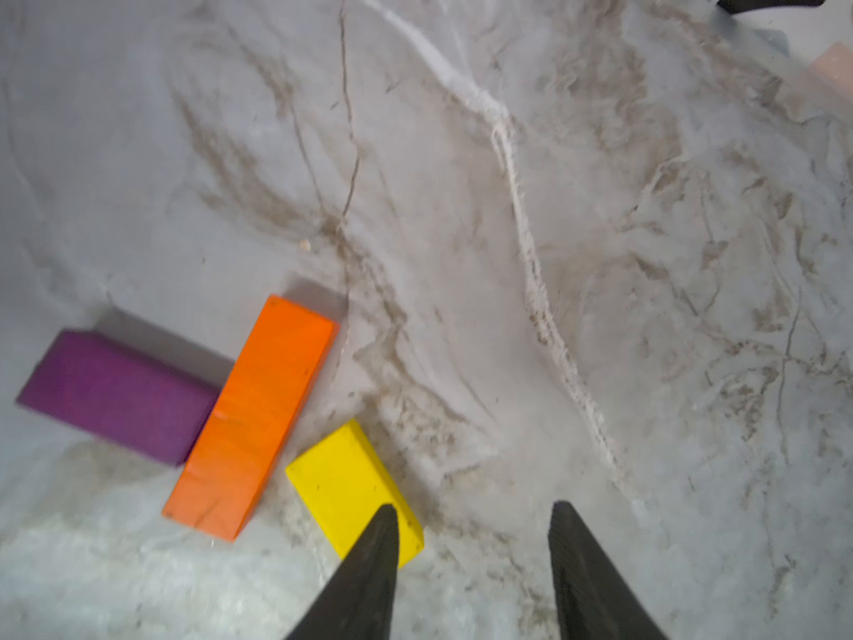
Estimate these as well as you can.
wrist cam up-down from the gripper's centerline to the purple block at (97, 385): Up: 0.6 cm.
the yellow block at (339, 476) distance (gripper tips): 8.0 cm.
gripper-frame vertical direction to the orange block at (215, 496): Down.
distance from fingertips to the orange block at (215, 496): 11.3 cm.
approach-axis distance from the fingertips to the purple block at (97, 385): 4.6 cm.
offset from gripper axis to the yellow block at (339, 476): Left: 5.8 cm / down: 3.4 cm.
